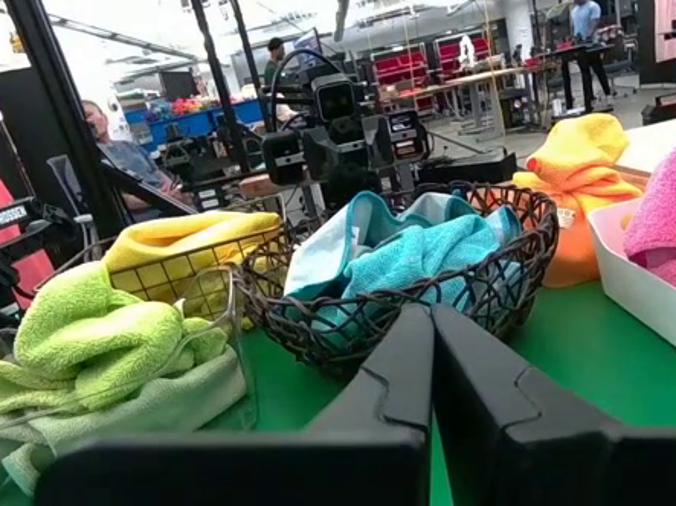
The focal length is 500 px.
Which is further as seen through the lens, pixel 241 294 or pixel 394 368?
pixel 241 294

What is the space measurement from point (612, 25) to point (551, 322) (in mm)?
5859

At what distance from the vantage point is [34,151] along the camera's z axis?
3.75 meters

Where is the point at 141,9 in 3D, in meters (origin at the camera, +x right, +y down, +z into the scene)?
(-1.794, -2.232, 4.622)

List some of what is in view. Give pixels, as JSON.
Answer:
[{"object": "clear tub", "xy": [241, 372]}]

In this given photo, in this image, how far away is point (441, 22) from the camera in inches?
203.78

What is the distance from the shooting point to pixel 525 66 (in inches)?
203.06

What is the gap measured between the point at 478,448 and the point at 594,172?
0.54 metres

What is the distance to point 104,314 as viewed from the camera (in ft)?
1.41

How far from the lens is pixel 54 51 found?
694 millimetres

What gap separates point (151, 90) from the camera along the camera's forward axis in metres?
4.64

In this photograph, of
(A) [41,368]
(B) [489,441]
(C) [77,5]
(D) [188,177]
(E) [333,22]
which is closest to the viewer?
(B) [489,441]

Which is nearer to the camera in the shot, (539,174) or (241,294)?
(241,294)

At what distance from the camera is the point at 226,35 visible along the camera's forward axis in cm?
419.7

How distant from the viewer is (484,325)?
38.7 centimetres

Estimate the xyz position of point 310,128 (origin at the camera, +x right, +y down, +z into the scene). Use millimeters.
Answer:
(-31, -144, 574)

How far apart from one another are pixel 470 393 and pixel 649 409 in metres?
0.33

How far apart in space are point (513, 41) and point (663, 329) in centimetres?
568.9
